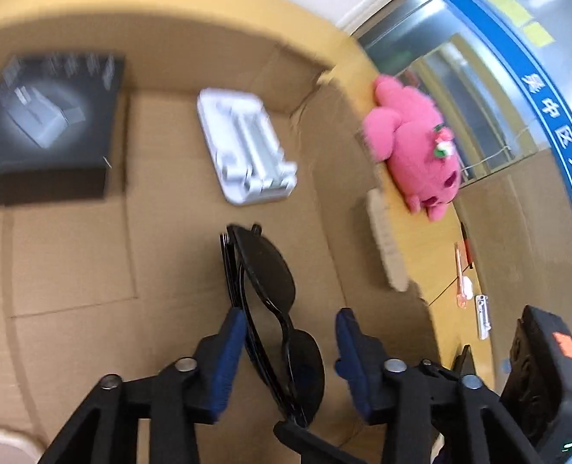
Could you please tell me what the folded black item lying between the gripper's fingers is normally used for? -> It looks like a pair of sunglasses, which are normally worn to shield the eyes from bright light.
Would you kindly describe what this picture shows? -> A black robotic gripper reaches into an open cardboard box holding folded dark glasses, a white plastic item and a black object, with a pink plush toy on the wooden surface outside.
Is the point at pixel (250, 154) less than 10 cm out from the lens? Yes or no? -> no
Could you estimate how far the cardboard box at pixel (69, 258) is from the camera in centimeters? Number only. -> 11.9
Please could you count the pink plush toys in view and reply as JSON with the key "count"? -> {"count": 1}
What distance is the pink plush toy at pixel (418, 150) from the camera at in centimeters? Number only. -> 33.8
